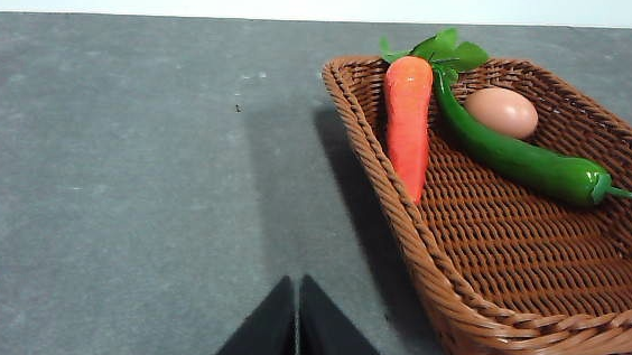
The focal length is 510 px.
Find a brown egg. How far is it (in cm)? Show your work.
Location: (501, 111)
Edge pixels: (470, 94), (536, 127)
Apparent size = √((536 - 470)² + (127 - 94)²) = 74 px
True size ≈ 5.8 cm
Depth = focal length × true size / apparent size = 510 × 5.8 / 74 = 40.0 cm
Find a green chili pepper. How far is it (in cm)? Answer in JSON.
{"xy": [523, 160], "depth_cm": 36.0}
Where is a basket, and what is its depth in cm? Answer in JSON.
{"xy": [468, 314], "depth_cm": 19.7}
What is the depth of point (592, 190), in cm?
32.8
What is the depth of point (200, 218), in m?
0.337
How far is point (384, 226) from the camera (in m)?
0.342
